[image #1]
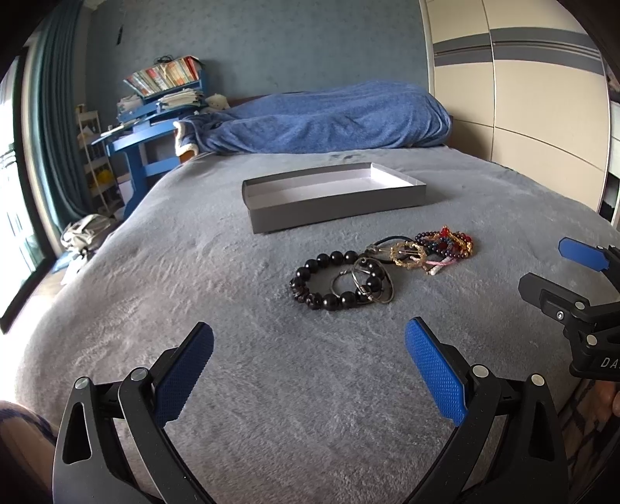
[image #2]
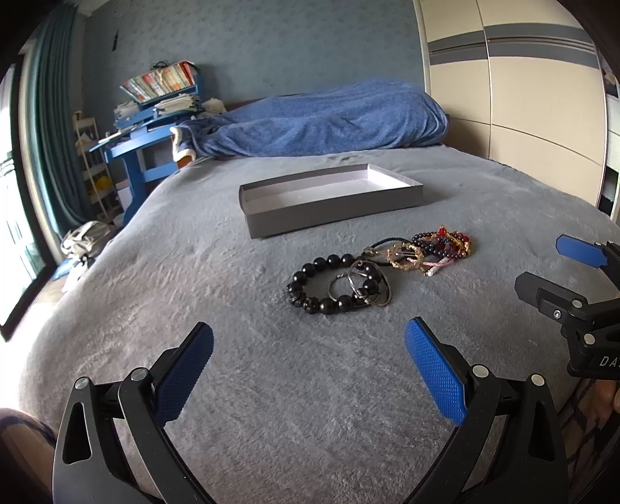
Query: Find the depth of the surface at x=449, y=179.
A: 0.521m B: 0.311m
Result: A
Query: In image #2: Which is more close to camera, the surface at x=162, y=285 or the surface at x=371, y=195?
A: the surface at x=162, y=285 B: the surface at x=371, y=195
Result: A
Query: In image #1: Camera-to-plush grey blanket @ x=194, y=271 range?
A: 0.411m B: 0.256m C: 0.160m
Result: B
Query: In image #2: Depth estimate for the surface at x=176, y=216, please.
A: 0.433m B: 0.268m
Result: A
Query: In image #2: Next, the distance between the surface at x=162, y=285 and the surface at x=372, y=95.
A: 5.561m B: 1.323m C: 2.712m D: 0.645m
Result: B
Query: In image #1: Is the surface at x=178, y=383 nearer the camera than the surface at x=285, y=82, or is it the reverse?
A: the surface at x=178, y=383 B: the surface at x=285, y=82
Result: A
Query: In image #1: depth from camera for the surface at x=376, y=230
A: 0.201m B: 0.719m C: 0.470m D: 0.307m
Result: D
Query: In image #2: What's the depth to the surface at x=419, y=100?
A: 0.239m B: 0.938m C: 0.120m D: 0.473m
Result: B
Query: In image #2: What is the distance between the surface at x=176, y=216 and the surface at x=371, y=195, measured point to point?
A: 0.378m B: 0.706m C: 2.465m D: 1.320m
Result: A
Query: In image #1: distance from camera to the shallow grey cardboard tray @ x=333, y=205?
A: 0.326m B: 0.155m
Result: A
